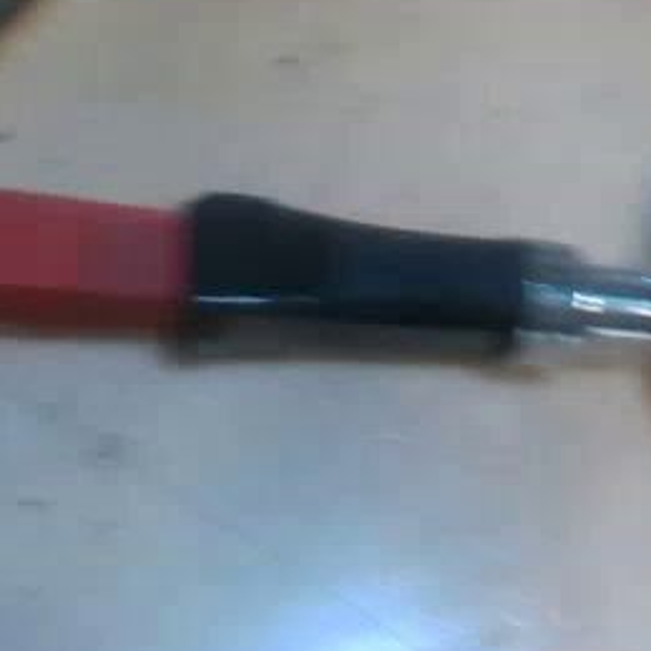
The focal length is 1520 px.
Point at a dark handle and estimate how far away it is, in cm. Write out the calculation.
Location: (272, 260)
Edge pixels: (192, 253), (520, 275)
Span in pixels = √((520 - 192)² + (275 - 253)²) = 329 px
Physical span ≈ 6.7 cm
Depth = focal length × physical span / span in pixels = 1520 × 6.7 / 329 = 31.0 cm
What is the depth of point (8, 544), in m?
0.292
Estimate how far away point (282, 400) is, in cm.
31.3
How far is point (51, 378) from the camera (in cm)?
30.9
